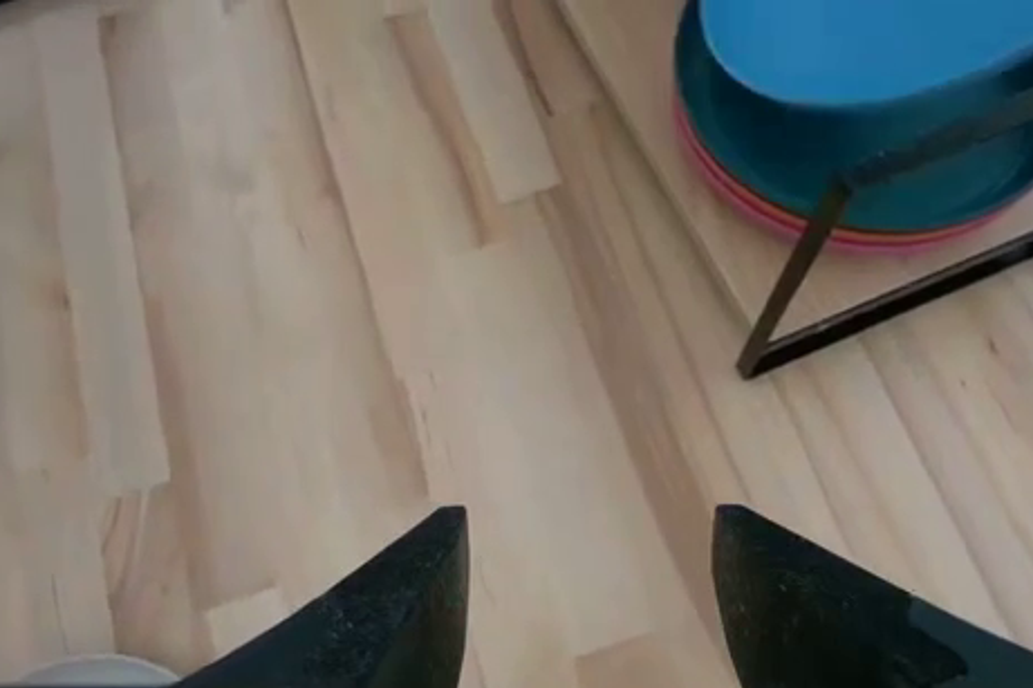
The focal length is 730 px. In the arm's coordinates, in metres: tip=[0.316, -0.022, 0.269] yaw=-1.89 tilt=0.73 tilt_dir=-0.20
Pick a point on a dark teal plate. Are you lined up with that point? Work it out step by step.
Dark teal plate: at (805, 135)
Spot straight below the gripper: (602, 638)
Error right in the picture ≈ 0.105 m
Error up in the picture ≈ 0.226 m
Picture right, in the arm's axes = (cos(yaw), sin(yaw)) = (cos(-1.89), sin(-1.89)) = (-0.314, -0.949)
Picture up, in the arm's axes = (-sin(yaw), cos(yaw)) = (0.949, -0.314)
Move = error right * picture right + error up * picture up = 0.105 * (-0.314, -0.949) + 0.226 * (0.949, -0.314) = (0.182, -0.171) m
Goal = tip + move = (0.316, -0.022) + (0.182, -0.171) = (0.498, -0.193) m
Distance to move = sqrt(0.182^2 + (-0.171)^2) = 0.250 m
Lined up (within 0.02 m)? 0.250 >= 0.02, so no
